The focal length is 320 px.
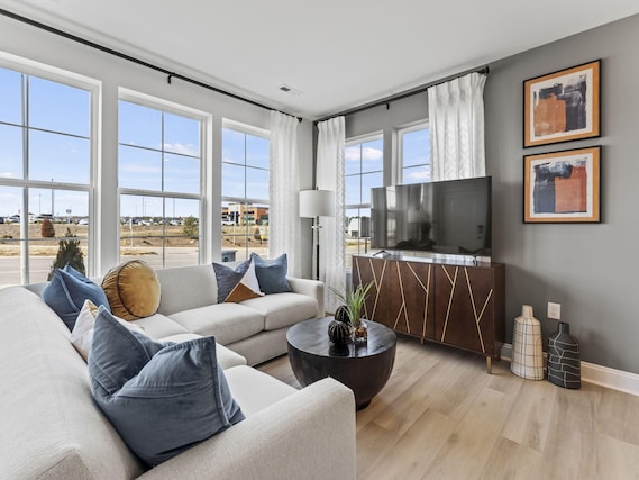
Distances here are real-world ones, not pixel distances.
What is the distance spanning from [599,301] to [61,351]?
3.22m

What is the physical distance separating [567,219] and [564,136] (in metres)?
0.65

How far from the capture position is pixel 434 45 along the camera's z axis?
258cm

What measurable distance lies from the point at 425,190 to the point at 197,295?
2.32m

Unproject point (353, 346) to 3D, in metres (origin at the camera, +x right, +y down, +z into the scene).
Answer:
(0.21, 0.66, 1.98)

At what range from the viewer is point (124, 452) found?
0.73 meters

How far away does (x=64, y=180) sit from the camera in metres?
2.53

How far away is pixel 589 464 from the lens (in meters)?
1.57

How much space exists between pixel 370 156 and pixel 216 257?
2.20 meters

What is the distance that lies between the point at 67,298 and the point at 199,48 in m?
2.15

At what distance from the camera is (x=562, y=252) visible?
8.35 feet

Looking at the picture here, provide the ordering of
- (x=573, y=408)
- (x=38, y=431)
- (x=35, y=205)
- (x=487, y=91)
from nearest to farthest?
(x=38, y=431) → (x=573, y=408) → (x=35, y=205) → (x=487, y=91)

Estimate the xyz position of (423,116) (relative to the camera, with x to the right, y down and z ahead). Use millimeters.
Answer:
(1089, -1292, 3331)

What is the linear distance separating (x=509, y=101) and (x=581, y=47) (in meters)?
0.55

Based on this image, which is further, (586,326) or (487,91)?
(487,91)

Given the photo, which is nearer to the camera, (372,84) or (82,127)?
(82,127)

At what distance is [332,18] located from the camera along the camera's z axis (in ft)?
7.36

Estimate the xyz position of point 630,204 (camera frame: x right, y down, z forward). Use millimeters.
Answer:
(2186, -253, 2265)

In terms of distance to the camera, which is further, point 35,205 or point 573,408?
point 35,205

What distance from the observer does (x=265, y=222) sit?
398 centimetres

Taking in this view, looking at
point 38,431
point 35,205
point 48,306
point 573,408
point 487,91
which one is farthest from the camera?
point 487,91

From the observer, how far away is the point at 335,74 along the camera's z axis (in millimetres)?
3067

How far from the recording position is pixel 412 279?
2933mm
